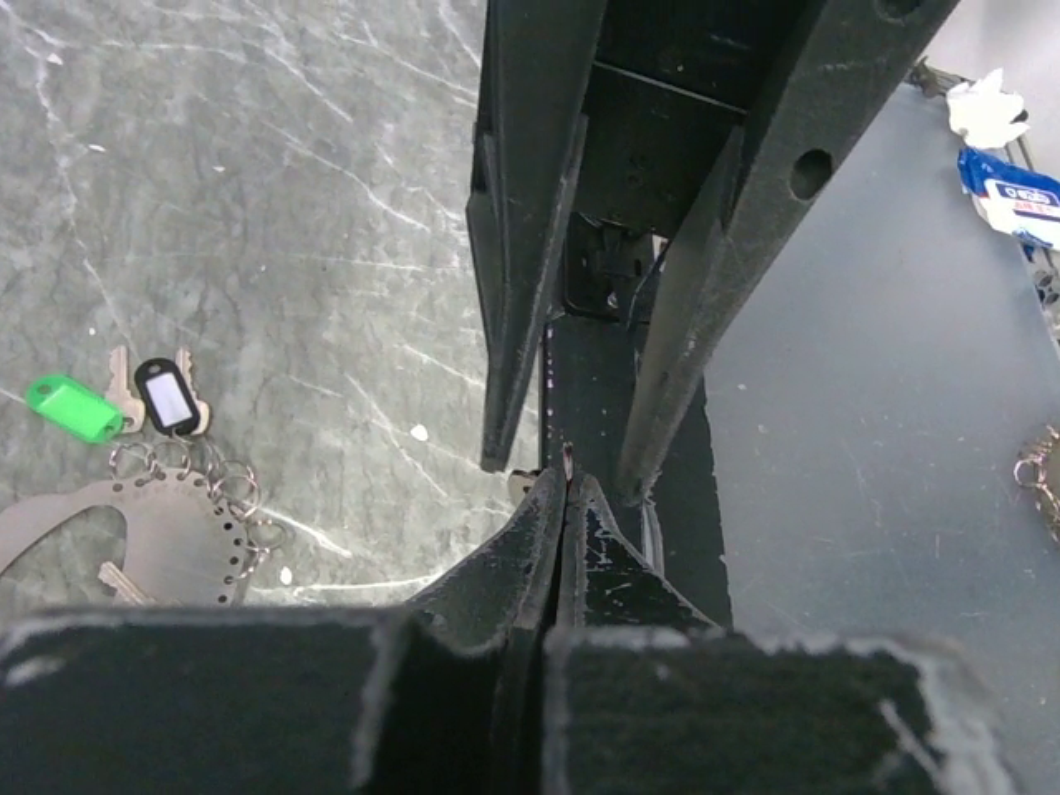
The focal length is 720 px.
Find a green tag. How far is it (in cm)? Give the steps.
Pixel: (63, 401)
Endpoints: (33, 383), (116, 432)
Size in pixels = sqrt((116 - 33)**2 + (432 - 383)**2) = 96 px
Actual size ~ 4.9 cm
Depth = focal length * actual size / size in pixels = 720 * 4.9 / 96 = 36.8 cm
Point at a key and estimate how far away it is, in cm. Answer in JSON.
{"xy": [131, 406], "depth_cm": 37.3}
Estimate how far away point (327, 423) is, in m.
0.406
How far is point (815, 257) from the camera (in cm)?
60.9
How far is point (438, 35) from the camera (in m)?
0.577
